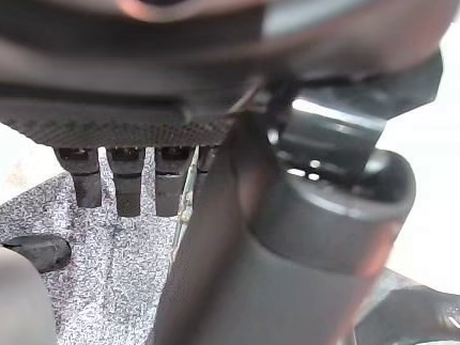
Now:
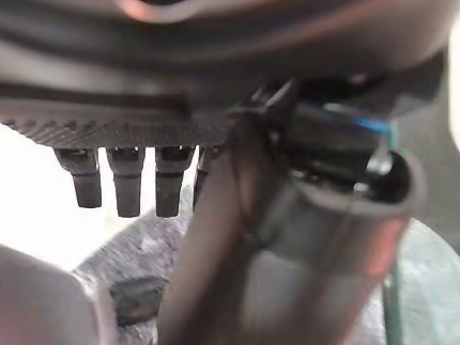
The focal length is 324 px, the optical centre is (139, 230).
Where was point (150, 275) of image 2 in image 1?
[50, 228]
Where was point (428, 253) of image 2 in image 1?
hidden
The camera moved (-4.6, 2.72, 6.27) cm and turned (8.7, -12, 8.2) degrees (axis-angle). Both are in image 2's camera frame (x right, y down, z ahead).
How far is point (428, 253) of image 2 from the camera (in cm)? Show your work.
Same point in image 1: hidden, so can't triangulate
Depth ~ 54.5 cm
